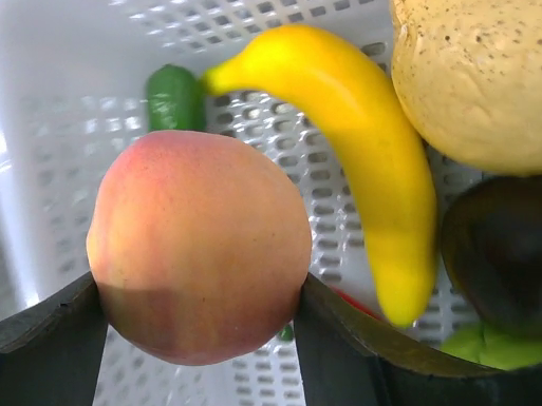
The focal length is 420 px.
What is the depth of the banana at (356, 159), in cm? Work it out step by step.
Actual size ≈ 12.9 cm
Edge pixels: (259, 36), (437, 260)
Size in pixels = √((437 - 259)² + (260 - 36)²) = 286 px
Depth = focal length · actual size / size in pixels = 420 · 12.9 / 286 = 18.9 cm
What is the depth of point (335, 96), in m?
0.174
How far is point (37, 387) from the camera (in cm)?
8.7
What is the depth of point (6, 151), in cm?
16.8
